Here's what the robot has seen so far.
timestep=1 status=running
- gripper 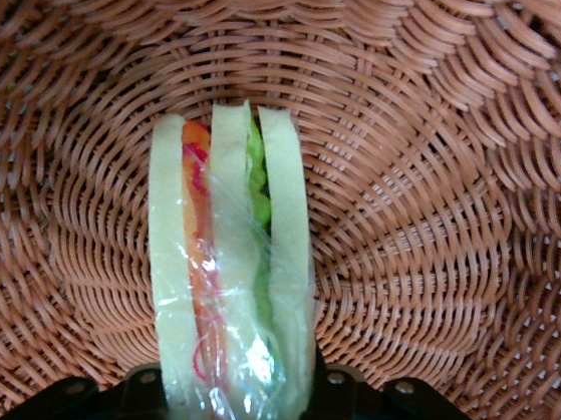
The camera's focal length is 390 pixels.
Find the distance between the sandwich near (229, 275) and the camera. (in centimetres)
11.2
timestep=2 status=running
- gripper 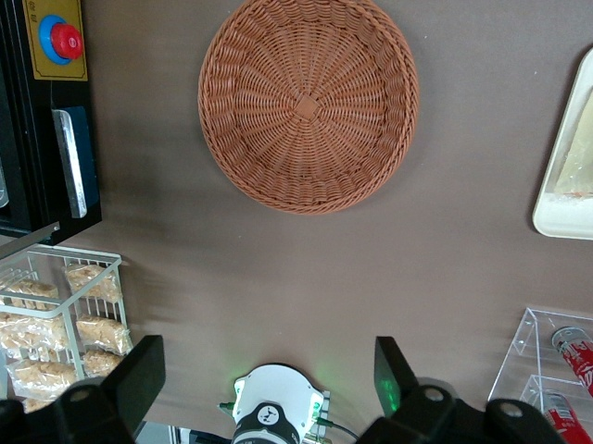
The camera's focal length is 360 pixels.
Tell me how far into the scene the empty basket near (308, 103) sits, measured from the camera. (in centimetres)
50.7
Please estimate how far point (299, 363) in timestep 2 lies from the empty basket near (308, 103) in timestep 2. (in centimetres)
50.3
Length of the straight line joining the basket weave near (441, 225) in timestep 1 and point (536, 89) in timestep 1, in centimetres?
6.3
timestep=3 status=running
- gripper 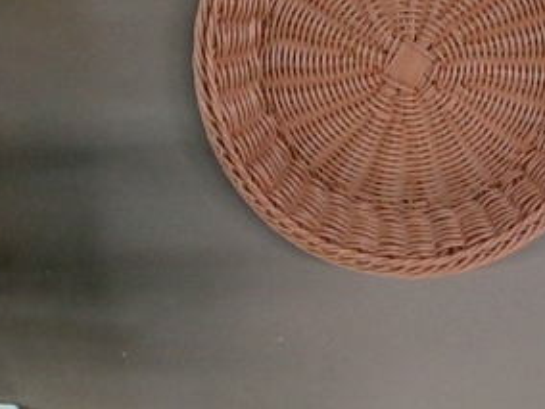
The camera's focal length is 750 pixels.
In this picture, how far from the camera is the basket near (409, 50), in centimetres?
53.1
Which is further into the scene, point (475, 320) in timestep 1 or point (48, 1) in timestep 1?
point (475, 320) in timestep 1
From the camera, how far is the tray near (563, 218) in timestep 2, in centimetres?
52.3
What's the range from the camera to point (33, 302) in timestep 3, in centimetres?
65.5
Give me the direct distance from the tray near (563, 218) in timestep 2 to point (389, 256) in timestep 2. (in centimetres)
25.6
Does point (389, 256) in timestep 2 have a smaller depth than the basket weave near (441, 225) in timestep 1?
no
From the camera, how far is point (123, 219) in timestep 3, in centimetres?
62.1
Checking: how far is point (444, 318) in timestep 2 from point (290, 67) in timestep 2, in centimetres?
48.3
